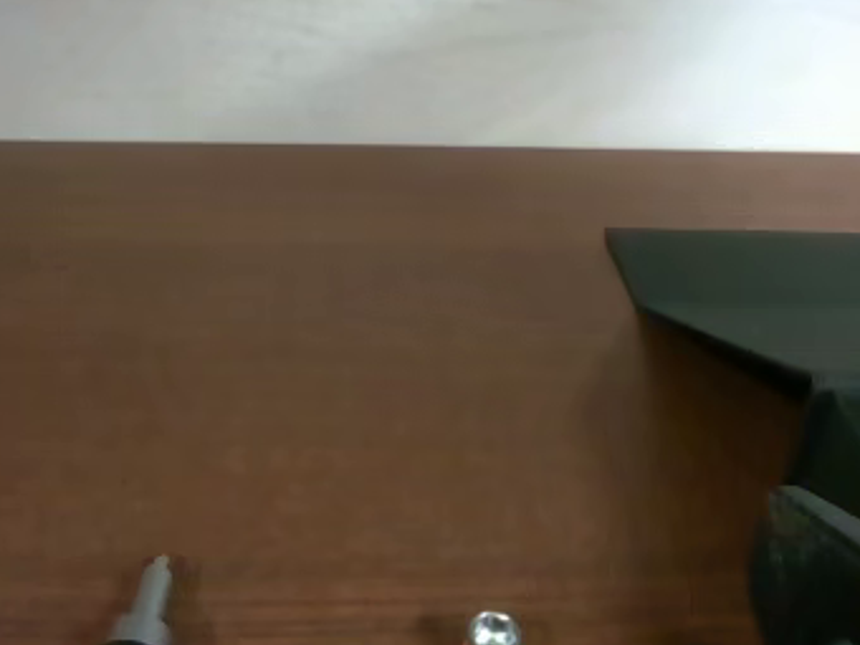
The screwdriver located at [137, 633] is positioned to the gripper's left.
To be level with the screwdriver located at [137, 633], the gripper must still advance 0.100 m.
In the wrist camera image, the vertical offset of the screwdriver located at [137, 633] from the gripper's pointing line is 0.143 m down.
